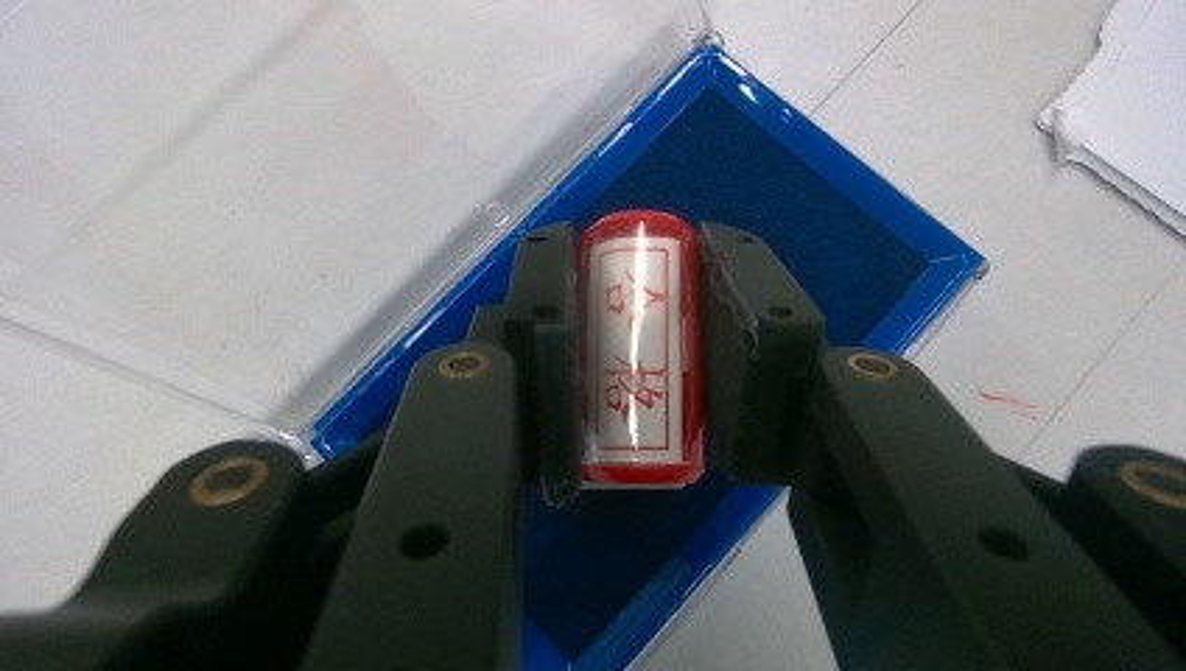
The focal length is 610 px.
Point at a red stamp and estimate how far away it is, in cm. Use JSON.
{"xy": [636, 367], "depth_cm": 10.2}
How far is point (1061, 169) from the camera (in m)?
0.15
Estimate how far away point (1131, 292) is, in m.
0.15
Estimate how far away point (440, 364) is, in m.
0.08
